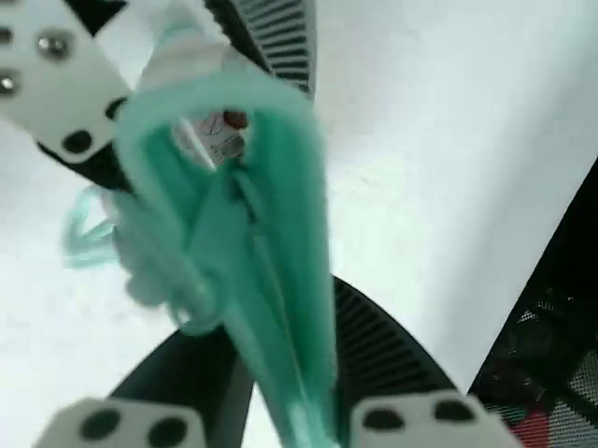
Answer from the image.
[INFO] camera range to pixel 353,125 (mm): 296
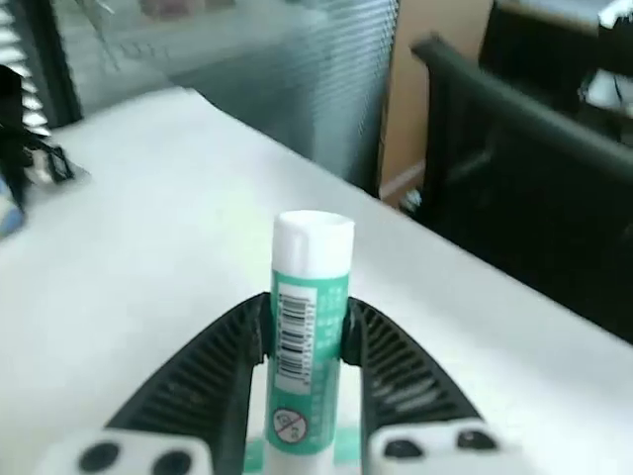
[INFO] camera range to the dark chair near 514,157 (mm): 471
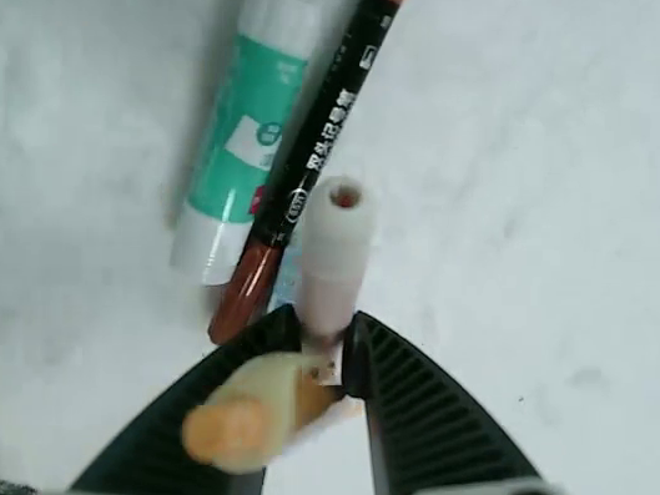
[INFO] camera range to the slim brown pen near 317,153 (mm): 158
